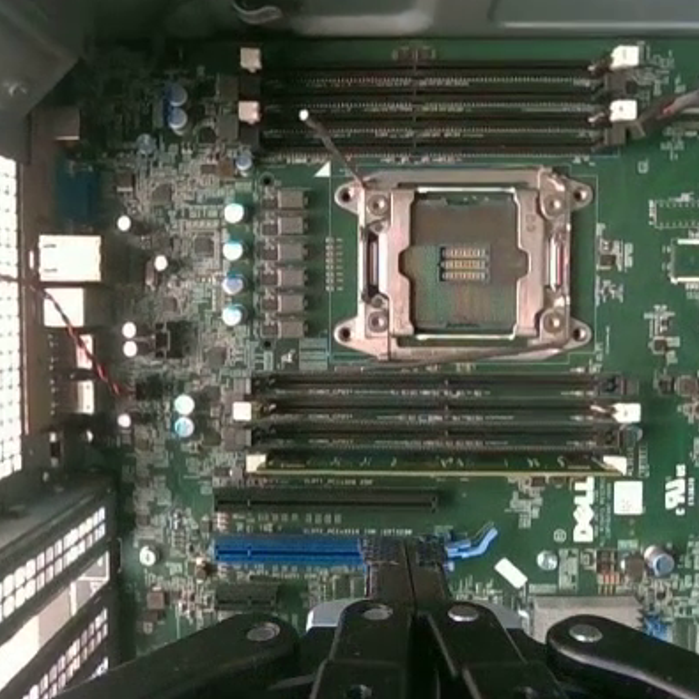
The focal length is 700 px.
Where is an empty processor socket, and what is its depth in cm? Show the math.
Location: (462, 264)
Edge pixels: (360, 265), (569, 262)
Apparent size = sqrt((569 - 360)^2 + (265 - 262)^2) = 209 px
True size: about 8.4 cm
Distance = focal length * true size / apparent size = 700 * 8.4 / 209 = 28.1 cm
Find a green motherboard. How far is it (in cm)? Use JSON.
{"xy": [682, 354], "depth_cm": 28.4}
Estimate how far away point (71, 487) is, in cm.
27.1
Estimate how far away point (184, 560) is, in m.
0.292
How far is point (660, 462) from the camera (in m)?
0.285
